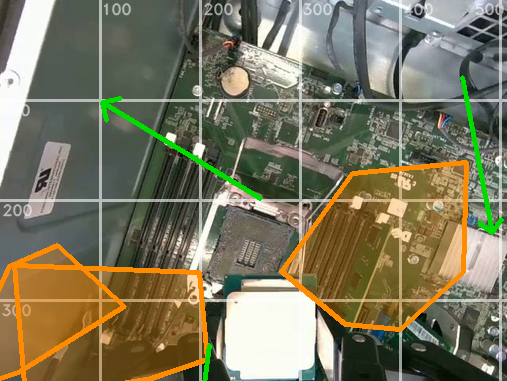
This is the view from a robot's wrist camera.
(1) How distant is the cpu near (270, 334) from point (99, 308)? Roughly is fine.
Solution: 6 in.
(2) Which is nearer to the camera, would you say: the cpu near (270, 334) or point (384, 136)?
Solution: The cpu near (270, 334).
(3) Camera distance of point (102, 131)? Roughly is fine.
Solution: 6 in.
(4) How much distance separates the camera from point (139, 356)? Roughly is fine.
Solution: 4 in.
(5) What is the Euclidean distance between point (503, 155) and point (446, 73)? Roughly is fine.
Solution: 3 in.
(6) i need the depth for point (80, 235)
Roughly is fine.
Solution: 7 in.
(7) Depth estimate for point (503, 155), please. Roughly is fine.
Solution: 9 in.
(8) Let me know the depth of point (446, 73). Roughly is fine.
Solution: 10 in.
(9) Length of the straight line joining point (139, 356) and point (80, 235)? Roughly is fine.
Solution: 4 in.
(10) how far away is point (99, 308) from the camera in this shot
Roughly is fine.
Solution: 9 in.
